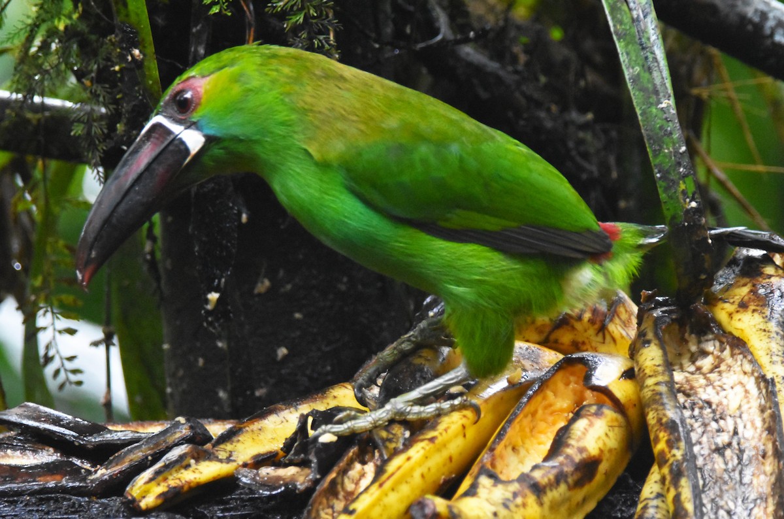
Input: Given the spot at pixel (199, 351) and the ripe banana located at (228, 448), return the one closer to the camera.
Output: ripe banana located at (228, 448)
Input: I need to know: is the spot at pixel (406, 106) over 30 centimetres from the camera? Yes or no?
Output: Yes
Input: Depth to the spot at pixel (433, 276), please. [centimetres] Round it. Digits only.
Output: 58
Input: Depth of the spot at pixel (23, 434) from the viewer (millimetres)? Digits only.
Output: 553
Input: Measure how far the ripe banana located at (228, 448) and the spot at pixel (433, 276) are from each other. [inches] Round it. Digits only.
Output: 5
